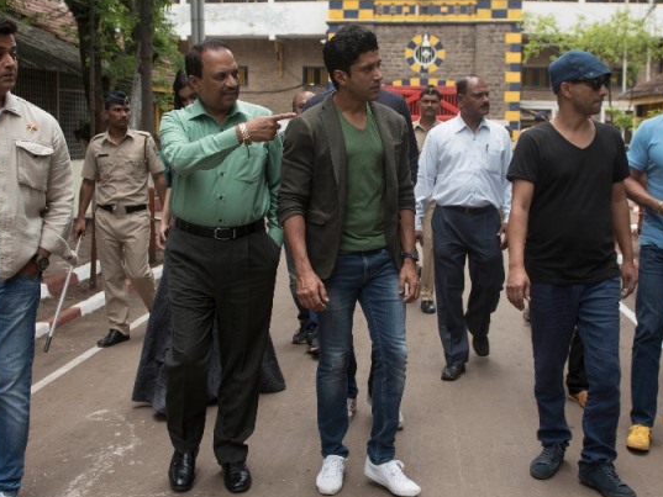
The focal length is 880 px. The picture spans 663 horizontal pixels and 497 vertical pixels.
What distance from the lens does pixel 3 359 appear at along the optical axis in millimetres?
3841

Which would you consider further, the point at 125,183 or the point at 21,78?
the point at 21,78

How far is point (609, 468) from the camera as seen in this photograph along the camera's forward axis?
4.11m

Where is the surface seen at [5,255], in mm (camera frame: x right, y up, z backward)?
(-1376, -29, -3771)

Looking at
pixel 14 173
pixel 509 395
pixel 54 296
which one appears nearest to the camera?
pixel 14 173

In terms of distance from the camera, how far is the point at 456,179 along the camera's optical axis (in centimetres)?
628

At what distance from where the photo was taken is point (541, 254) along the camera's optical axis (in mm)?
4136

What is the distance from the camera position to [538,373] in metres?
4.25

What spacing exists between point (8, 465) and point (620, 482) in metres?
2.74

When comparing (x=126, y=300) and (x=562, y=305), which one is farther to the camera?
(x=126, y=300)

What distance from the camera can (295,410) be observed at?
212 inches

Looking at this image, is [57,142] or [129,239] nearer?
[57,142]

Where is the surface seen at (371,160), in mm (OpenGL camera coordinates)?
(181, 401, -3992)

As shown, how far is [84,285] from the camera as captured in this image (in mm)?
10189

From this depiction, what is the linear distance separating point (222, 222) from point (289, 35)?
28590mm

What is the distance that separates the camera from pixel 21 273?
386cm

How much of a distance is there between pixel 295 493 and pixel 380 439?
0.47 metres

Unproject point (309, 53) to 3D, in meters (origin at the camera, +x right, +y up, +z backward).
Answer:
(-0.84, 7.42, -33.20)

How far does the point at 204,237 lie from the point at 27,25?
13652 millimetres

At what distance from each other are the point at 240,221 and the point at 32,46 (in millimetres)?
14344

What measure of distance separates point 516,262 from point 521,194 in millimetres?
331

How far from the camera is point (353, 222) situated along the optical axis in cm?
397

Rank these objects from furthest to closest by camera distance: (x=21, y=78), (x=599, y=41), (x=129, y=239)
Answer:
(x=599, y=41) → (x=21, y=78) → (x=129, y=239)
